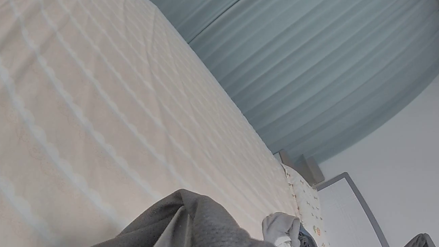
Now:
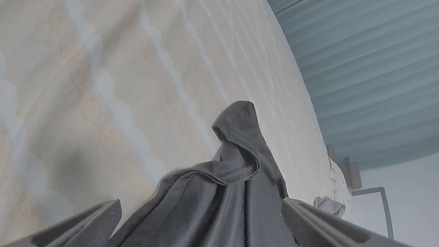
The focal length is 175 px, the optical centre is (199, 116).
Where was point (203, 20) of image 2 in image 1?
[40, 85]
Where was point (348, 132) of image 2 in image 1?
[294, 132]
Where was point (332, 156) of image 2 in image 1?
[286, 160]
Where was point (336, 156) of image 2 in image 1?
[290, 158]
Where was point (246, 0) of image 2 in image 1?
[134, 37]
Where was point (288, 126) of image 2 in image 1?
[194, 160]
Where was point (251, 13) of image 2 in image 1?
[138, 50]
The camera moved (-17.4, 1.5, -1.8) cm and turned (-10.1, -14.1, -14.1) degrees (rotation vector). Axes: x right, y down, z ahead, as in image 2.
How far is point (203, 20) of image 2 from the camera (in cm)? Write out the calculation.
In image 1: (40, 85)
Lens distortion: too large to triangulate
Estimated depth ~ 26.6 cm
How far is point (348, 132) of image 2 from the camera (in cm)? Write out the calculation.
In image 1: (294, 132)
Lens distortion: too large to triangulate
Estimated depth ~ 131.8 cm
